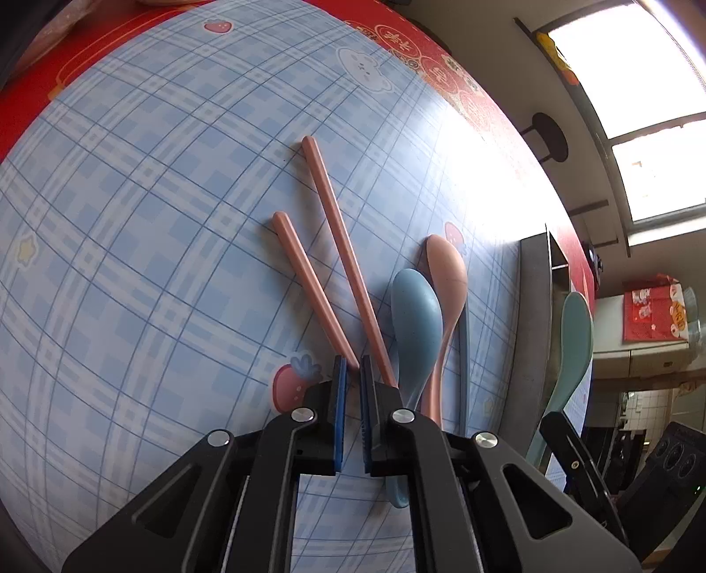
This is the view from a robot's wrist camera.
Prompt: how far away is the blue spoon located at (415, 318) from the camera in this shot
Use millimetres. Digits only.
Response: 135

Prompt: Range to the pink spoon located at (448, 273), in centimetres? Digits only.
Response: 16.5

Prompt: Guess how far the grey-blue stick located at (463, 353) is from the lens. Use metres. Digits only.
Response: 0.184

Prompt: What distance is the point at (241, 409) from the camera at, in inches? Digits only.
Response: 4.2

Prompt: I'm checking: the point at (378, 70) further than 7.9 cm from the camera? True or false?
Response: True

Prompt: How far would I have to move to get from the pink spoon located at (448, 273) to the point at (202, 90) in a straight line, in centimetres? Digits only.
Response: 19.4

